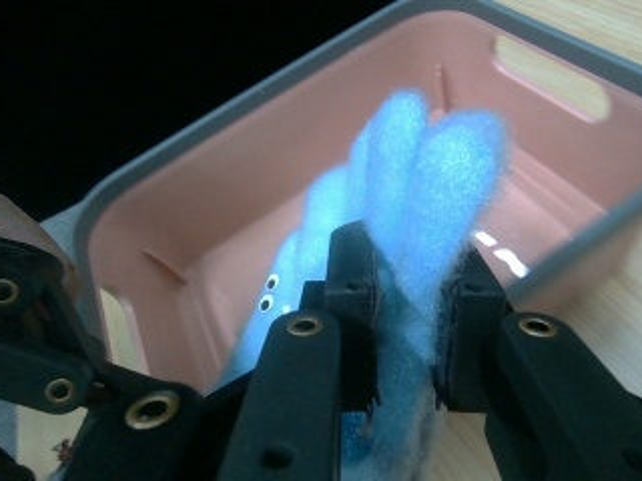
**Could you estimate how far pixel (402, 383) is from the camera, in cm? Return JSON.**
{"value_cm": 8}

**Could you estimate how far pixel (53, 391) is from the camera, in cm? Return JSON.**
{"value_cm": 9}

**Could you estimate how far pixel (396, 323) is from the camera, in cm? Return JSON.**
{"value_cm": 8}

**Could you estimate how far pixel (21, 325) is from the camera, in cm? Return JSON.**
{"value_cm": 9}

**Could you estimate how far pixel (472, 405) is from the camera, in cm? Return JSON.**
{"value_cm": 8}

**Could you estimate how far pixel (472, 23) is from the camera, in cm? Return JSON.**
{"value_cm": 25}

